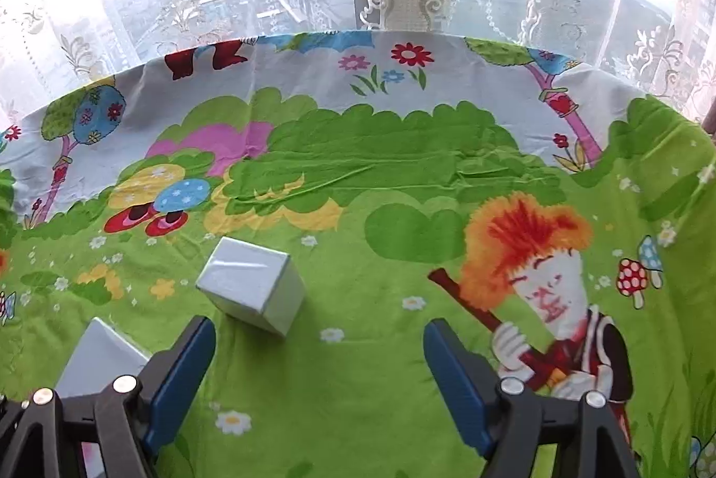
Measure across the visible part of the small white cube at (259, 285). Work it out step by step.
Real span ~ 5.6 cm
Opposite edges: (206, 262), (301, 303)
Span in the image = sqrt((301 - 206)**2 + (303 - 262)**2) = 103 px
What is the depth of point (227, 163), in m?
0.27
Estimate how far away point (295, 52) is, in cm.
30.0
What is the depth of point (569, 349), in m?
0.14
